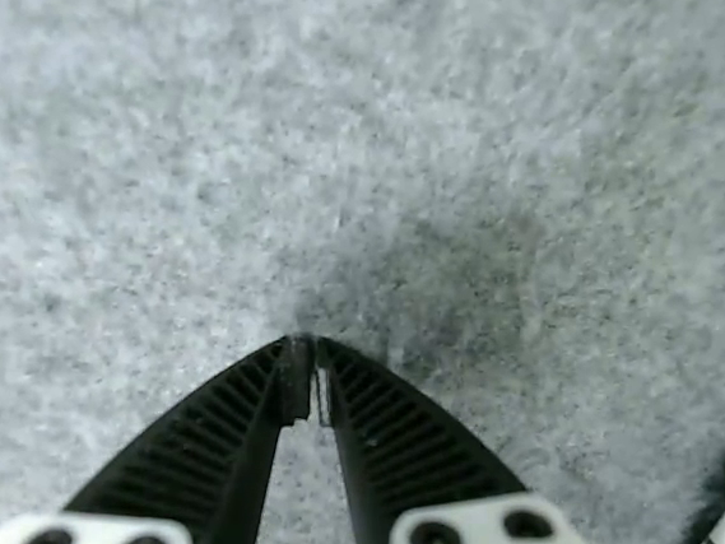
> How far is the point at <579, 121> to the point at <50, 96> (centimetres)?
9.2
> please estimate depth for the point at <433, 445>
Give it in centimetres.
9.3
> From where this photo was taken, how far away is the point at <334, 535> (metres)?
0.141
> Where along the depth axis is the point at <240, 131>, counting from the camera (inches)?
4.0
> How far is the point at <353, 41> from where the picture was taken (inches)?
3.8
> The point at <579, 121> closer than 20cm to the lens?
yes
